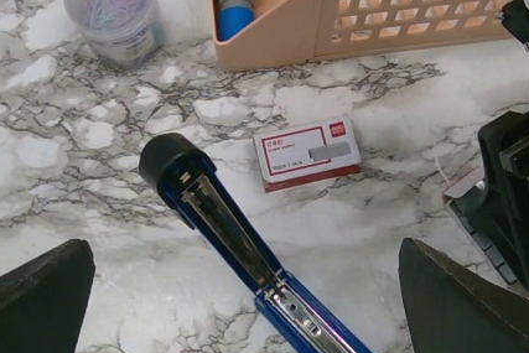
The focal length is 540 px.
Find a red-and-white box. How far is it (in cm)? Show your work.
Location: (306, 152)
Opposite edges: (259, 164), (356, 142)
Apparent size = √((356 - 259)² + (164 - 142)²) = 99 px
Physical size ≈ 6.7 cm
Distance from the camera = focal length × physical size / apparent size = 540 × 6.7 / 99 = 36.5 cm
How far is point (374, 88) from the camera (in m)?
0.394
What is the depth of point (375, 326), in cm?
35.3
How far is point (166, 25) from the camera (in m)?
0.408
